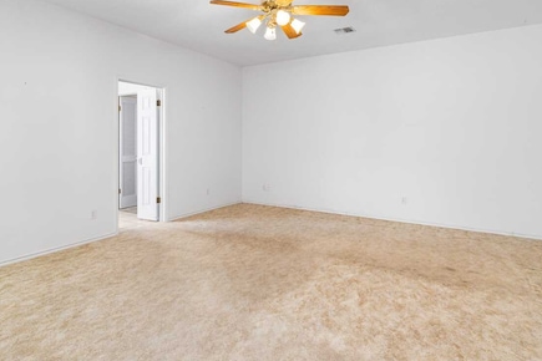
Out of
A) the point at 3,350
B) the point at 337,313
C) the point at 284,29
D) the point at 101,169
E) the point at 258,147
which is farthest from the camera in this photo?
the point at 258,147

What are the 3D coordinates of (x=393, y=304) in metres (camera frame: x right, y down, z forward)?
(0.93, 0.94, 2.97)

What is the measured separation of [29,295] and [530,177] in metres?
5.73

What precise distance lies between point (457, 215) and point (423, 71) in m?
2.13

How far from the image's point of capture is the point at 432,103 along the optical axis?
537cm

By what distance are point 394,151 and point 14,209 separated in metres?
5.08

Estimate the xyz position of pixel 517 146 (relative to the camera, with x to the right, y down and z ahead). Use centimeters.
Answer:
(316, -47, 494)

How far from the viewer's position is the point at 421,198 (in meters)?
5.58

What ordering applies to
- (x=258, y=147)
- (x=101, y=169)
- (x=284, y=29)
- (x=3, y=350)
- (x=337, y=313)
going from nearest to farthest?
(x=3, y=350)
(x=337, y=313)
(x=284, y=29)
(x=101, y=169)
(x=258, y=147)

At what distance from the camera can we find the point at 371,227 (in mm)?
5365

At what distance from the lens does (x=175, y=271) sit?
3444 millimetres

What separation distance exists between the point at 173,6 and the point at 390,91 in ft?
11.5

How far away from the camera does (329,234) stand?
4.92m

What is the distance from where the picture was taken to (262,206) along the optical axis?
22.2 feet

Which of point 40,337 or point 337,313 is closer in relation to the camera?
point 40,337

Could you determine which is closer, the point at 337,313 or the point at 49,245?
the point at 337,313

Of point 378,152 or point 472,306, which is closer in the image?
point 472,306

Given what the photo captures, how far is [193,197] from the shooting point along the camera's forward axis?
233 inches

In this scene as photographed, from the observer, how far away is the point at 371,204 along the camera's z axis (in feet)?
19.5

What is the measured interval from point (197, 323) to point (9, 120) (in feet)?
8.92

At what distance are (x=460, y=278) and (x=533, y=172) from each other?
2.32 metres

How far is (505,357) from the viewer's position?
91.9 inches

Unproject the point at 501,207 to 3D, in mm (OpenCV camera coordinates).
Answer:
(3014, 324, 5101)
